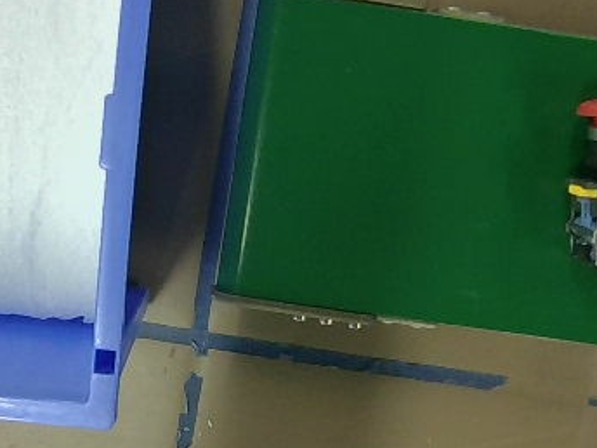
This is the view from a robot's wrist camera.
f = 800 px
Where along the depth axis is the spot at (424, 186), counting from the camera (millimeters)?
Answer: 402
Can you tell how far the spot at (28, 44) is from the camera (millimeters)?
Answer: 413
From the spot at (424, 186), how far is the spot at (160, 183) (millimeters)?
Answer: 151
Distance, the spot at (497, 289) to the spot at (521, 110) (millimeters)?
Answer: 88
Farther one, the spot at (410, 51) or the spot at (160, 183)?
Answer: spot at (160, 183)
